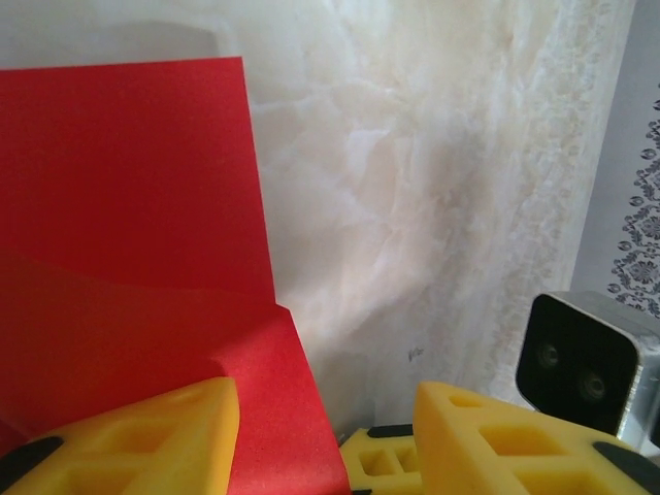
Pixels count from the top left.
Prompt: Could you check if the surface at (423,154) is closer to the camera than 7.1cm?
Response: nope

Prompt: Could you check if the surface at (55,138) is closer to the camera than 9.9cm?
Response: yep

Prompt: Could you check if the surface at (304,230) is closer to the camera than 8cm?
Response: nope

Prompt: Could you check if the surface at (298,299) is closer to the camera than 30cm?
Response: yep

Prompt: Could you check if the surface at (272,185) is closer to the camera than 20cm?
Response: yep

Prompt: Could you check if the surface at (620,64) is closer to the camera than 30cm?
Response: nope

Prompt: What's the z-distance of the surface at (219,474) from the camera?
Response: 8.0cm

Prompt: how far apart the surface at (298,299) and the surface at (272,185)
Response: 3.4cm

